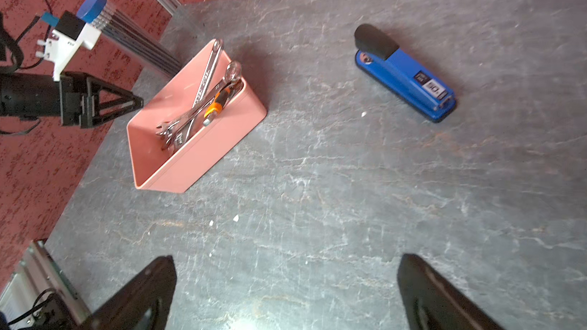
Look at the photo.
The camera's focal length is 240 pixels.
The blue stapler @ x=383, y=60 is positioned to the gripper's right.
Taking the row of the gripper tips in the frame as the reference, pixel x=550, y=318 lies below it.
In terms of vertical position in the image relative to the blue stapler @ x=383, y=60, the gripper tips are further down.
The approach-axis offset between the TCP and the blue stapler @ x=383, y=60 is 26 cm.
